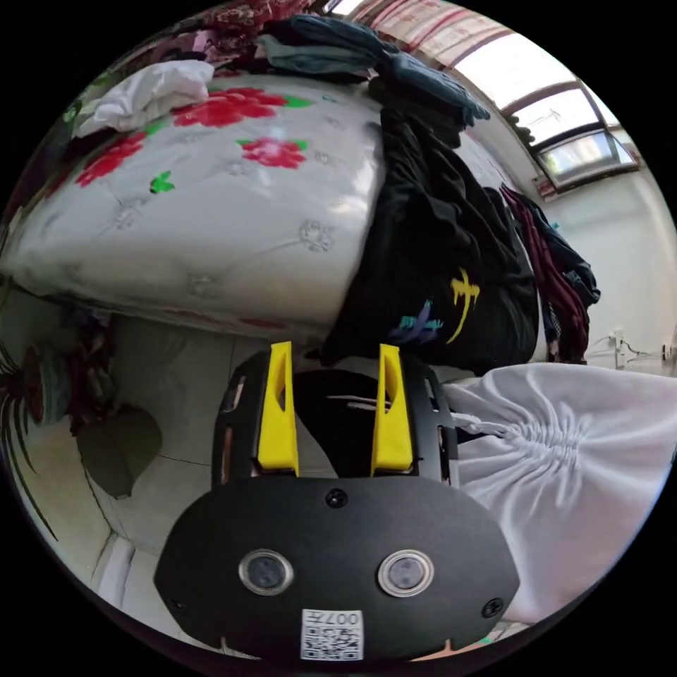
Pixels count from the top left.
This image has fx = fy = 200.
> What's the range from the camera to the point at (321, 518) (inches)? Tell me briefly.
Maybe 1.6 inches.
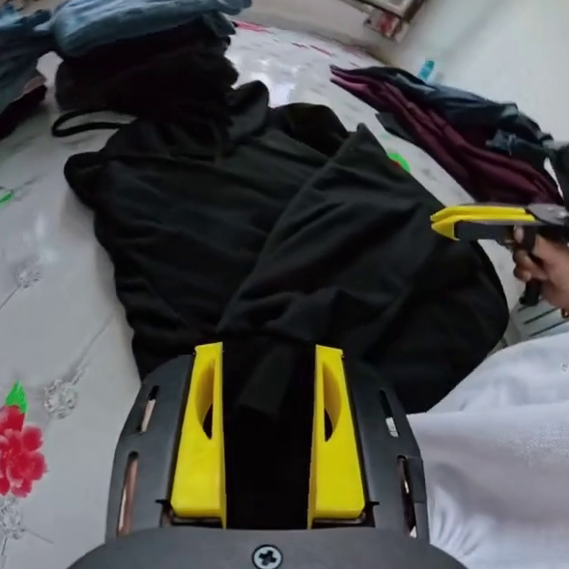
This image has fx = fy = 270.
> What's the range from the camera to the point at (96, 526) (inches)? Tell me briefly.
Maybe 4.7 inches.
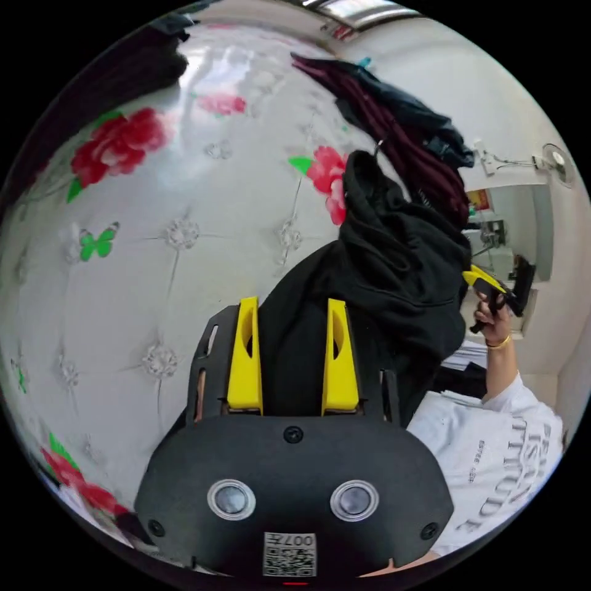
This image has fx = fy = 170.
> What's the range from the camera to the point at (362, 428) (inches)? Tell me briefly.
Maybe 1.8 inches.
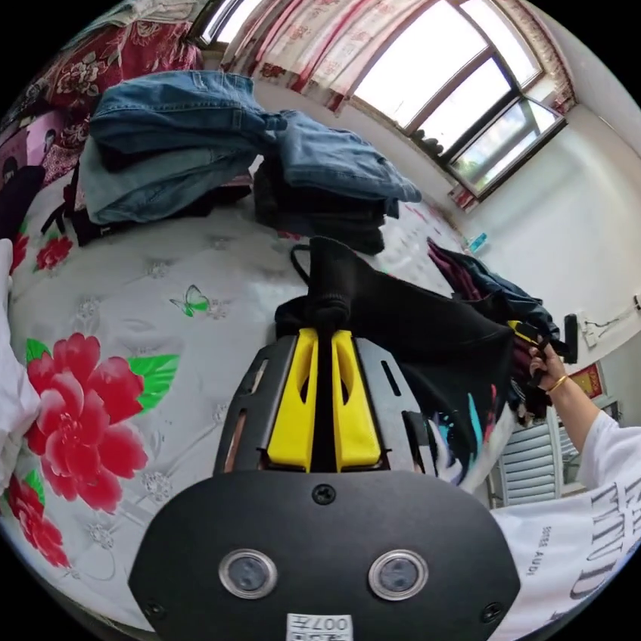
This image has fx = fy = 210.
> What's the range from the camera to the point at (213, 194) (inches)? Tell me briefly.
Maybe 13.9 inches.
